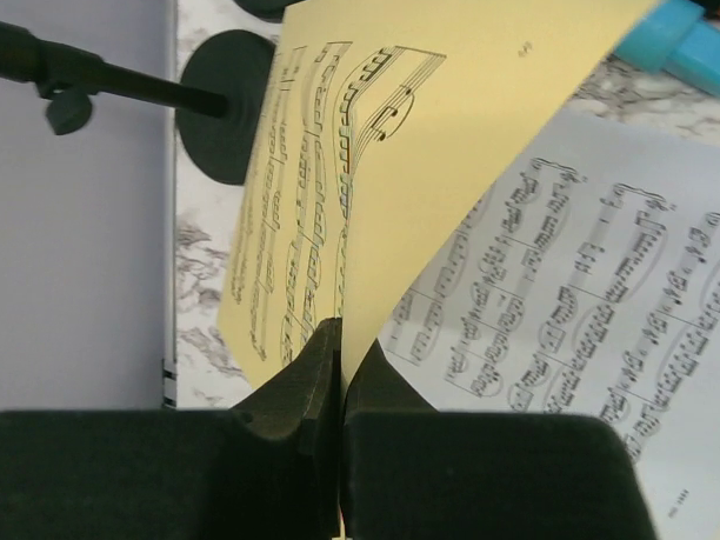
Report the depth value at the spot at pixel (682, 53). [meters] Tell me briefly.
The camera is 0.206 m from the spot at pixel (682, 53).
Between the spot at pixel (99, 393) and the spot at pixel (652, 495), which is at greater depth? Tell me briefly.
My answer is the spot at pixel (99, 393).
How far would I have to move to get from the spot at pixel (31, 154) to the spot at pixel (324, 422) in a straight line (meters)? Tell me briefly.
It comes to 0.377 m.
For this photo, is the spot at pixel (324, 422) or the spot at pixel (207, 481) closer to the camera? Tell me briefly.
Pretty sure it's the spot at pixel (207, 481).
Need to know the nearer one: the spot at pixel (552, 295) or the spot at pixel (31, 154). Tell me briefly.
The nearer one is the spot at pixel (552, 295).
